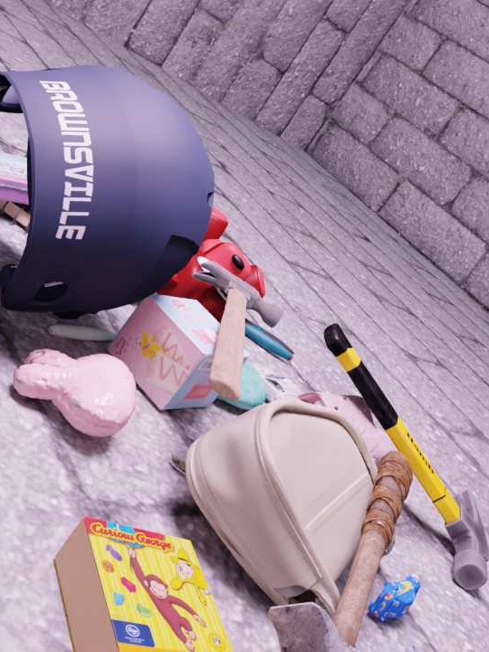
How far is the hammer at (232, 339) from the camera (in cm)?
85.9
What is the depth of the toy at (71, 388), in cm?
71.4
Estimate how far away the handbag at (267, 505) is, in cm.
74.3
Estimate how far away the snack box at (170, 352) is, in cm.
85.9
